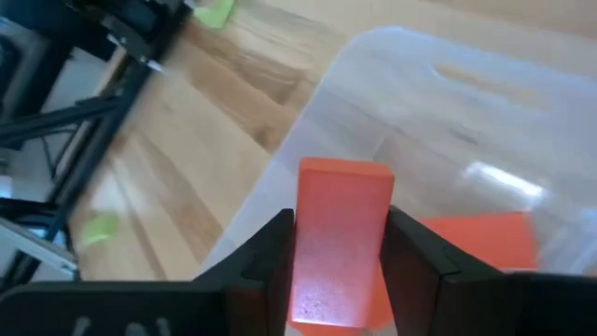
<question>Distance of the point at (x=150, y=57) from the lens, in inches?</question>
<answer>The depth is 17.8in.</answer>
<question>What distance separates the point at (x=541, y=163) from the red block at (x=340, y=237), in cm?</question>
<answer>Roughly 14.7cm.</answer>
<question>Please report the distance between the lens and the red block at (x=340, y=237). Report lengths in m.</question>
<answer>Maybe 0.096m.</answer>
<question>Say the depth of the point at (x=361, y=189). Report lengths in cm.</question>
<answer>The depth is 9.2cm.</answer>
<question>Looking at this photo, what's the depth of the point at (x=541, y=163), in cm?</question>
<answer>17.1cm.</answer>
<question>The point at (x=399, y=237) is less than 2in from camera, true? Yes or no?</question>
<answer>no</answer>
